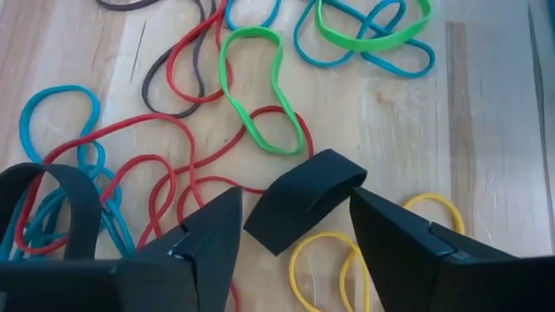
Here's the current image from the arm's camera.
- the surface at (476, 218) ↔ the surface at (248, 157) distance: 11cm
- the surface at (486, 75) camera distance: 14cm
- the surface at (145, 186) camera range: 14cm
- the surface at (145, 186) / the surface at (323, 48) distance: 12cm
